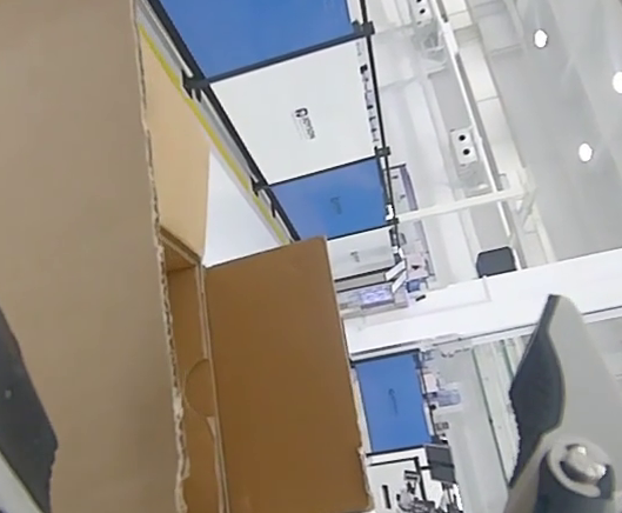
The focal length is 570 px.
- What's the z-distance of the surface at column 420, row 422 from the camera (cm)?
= 530.3
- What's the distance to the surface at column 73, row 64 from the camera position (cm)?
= 17.0
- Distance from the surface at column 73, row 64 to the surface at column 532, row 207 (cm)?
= 703.3
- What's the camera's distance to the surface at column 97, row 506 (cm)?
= 13.2
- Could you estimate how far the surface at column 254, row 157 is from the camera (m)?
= 3.999
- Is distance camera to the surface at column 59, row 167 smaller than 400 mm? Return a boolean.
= True
